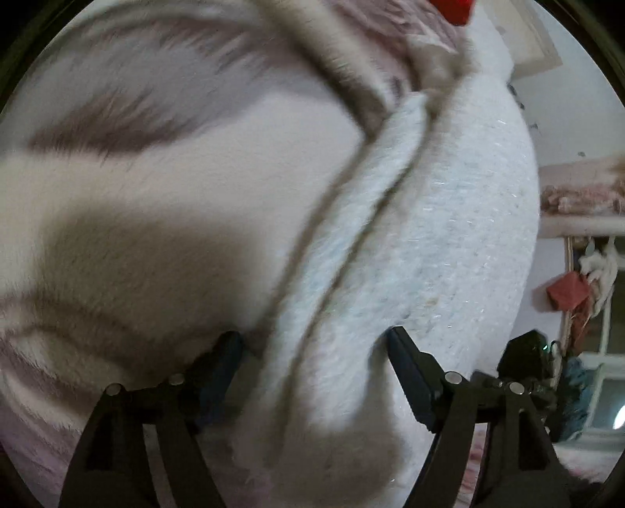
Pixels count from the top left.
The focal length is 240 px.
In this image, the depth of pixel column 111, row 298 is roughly 0.071 m.
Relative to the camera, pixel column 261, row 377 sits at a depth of 0.101 m.
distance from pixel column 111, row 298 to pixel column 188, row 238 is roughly 0.043 m
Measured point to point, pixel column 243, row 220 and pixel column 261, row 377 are 0.071 m apart.
